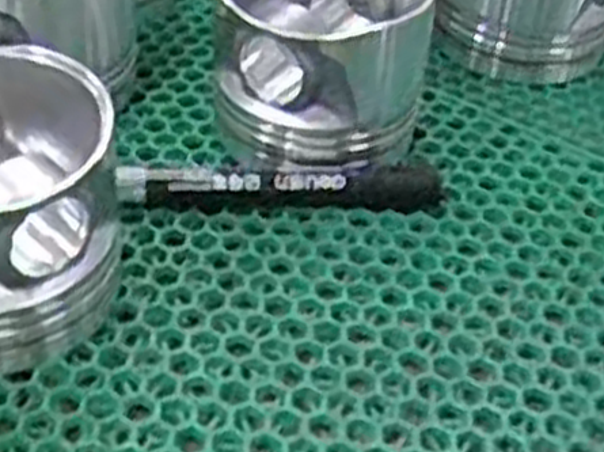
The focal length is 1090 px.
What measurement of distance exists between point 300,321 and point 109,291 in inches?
2.78

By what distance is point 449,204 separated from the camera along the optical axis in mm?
442

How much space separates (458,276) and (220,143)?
11.8 cm

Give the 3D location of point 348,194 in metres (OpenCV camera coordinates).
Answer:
(0.018, -0.012, 0.428)

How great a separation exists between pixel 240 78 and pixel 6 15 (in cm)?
9.4

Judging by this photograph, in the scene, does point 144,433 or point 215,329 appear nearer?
point 144,433

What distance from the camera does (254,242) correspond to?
0.42 m

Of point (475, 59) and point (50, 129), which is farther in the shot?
point (475, 59)

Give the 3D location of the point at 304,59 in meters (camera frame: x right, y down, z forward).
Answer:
(0.001, -0.063, 0.406)

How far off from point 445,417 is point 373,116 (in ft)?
0.44

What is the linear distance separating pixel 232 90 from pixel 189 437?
0.491 ft

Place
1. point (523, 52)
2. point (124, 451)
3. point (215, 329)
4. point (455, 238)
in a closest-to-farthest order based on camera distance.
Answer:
point (124, 451) → point (215, 329) → point (455, 238) → point (523, 52)

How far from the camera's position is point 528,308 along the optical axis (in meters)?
0.40

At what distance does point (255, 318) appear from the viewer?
1.274 feet

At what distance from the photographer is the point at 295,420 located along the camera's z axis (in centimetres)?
35.6

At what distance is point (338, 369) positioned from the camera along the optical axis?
373 mm

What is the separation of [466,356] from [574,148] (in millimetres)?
142

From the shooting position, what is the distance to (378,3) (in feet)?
1.48

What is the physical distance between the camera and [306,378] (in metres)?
0.37

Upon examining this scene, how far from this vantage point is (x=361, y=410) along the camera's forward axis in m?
0.36

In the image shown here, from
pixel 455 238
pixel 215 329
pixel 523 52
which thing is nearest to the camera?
pixel 215 329

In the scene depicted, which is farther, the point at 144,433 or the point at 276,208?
the point at 276,208

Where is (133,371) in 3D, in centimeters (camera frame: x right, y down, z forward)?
(-5.7, 4.9, 36.5)
